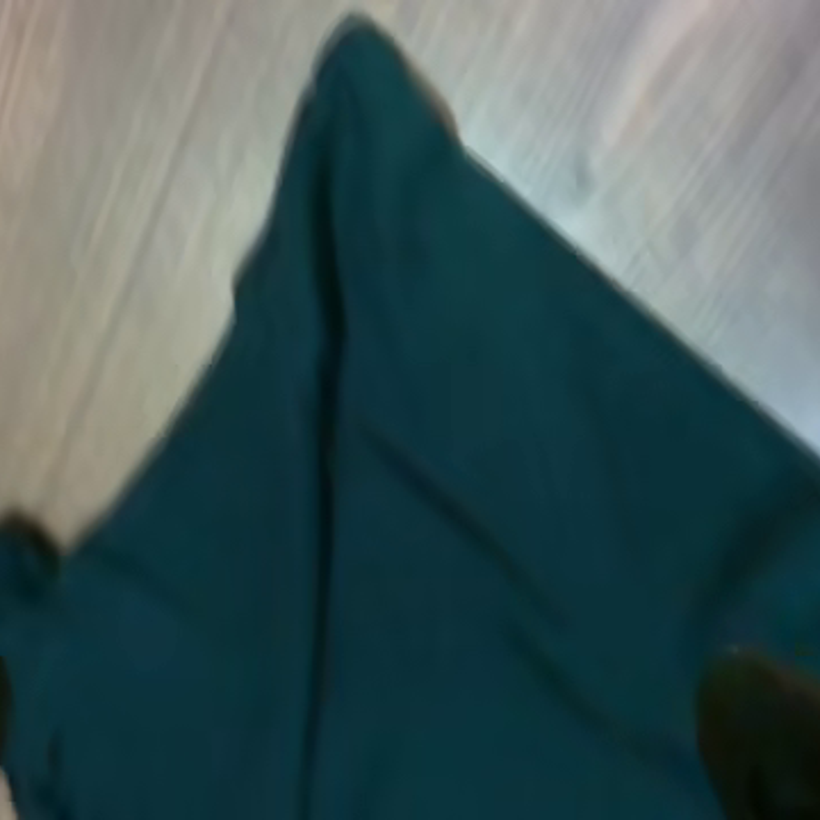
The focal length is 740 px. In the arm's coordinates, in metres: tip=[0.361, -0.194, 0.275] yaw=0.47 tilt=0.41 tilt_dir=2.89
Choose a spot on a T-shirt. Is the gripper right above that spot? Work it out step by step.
T-shirt: at (472, 502)
Where the gripper would land: (536, 389)
Error right in the image ~ -0.030 m
Error up in the image ~ -0.061 m
Image right, in the arm's axes = (cos(yaw), sin(yaw)) = (cos(0.47), sin(0.47)) = (0.892, 0.453)
Image up, in the arm's axes = (-sin(yaw), cos(yaw)) = (-0.453, 0.892)
Move = error right * image right + error up * image up = -0.030 * (0.892, 0.453) + (-0.061) * (-0.453, 0.892) = (0.001, -0.068) m
Target = tip + move = (0.361, -0.194) + (0.001, -0.068) = (0.362, -0.262) m
Length of the move = sqrt(0.001**2 + (-0.068)**2) = 0.068 m
Lined up (within 0.02 m)? 0.068 >= 0.02, so no
